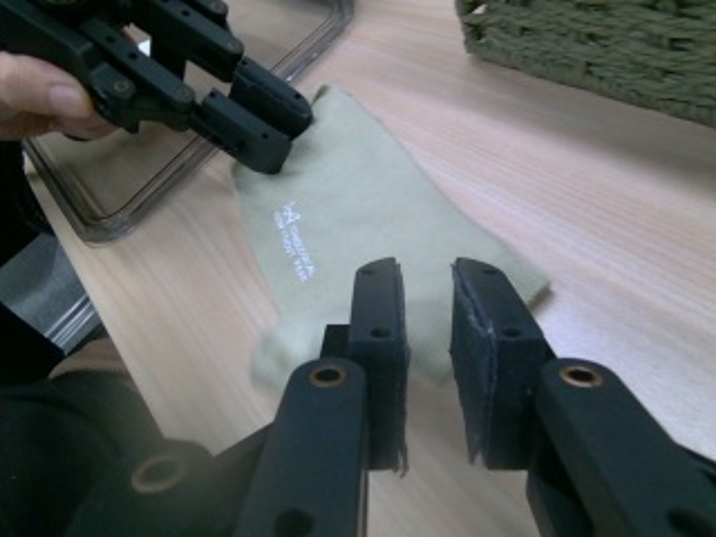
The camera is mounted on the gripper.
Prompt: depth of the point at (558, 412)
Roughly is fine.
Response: 62 millimetres.

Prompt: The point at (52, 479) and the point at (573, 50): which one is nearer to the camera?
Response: The point at (573, 50).

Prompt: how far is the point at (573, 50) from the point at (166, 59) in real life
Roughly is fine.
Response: 184 millimetres.

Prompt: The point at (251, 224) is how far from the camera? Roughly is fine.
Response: 216 millimetres.

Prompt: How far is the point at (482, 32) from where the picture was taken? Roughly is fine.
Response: 201 millimetres.

